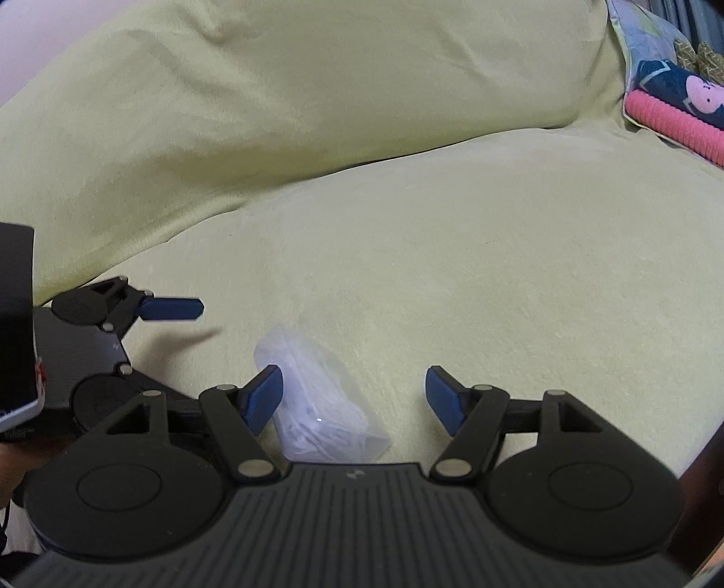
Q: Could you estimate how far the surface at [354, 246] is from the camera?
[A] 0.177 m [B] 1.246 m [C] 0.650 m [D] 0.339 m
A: D
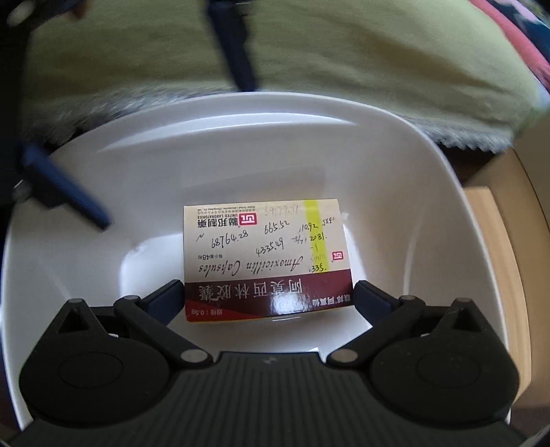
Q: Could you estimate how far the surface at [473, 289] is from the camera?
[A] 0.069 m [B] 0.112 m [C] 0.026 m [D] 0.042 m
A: B
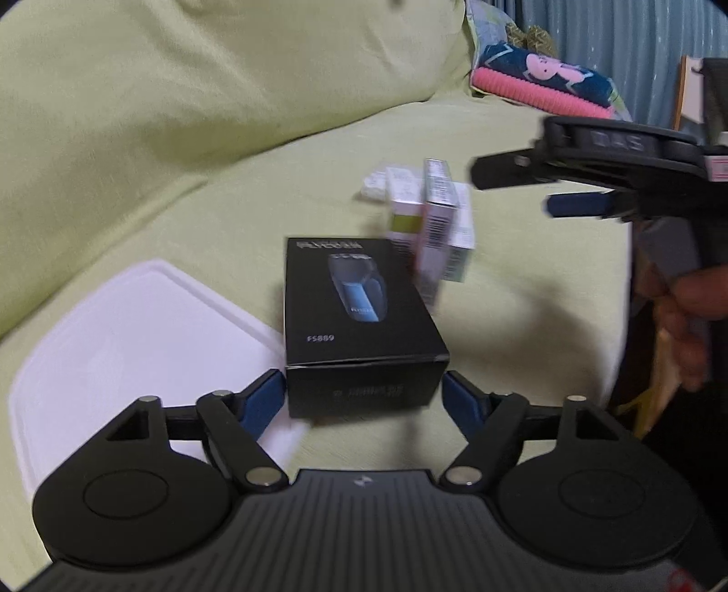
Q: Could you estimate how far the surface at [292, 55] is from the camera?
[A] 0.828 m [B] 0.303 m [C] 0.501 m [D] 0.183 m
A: C
